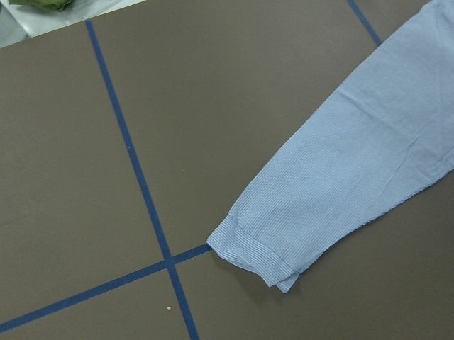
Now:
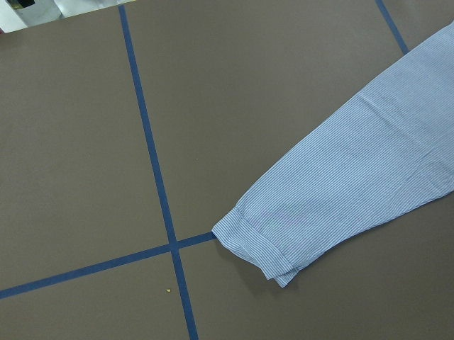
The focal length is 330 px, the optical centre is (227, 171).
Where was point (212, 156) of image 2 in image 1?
[199, 166]
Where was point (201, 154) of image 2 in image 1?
[187, 165]
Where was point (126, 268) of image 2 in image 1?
[122, 290]
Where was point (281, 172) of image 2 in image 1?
[271, 175]
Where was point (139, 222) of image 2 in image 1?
[131, 242]
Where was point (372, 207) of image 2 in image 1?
[364, 202]
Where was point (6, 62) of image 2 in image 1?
out of view
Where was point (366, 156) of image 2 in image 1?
[353, 151]
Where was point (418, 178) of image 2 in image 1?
[406, 168]
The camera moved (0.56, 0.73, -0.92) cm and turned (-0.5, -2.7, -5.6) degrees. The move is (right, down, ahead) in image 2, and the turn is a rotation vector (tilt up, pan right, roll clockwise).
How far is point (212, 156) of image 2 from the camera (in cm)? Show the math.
In image 1: (199, 166)
Lens distortion: small
Corrected for the turn = (199, 166) rotated by (0.5, 2.7, 5.6) degrees = (215, 161)
Shift in y = 161 - 156 = 5 px, too small to triangulate
Depth: about 45.7 cm
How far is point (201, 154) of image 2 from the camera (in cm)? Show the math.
In image 1: (187, 165)
Lens distortion: small
Corrected for the turn = (187, 165) rotated by (0.5, 2.7, 5.6) degrees = (204, 159)
Shift in y = 159 - 154 = 5 px, too small to triangulate
Depth: about 45.8 cm
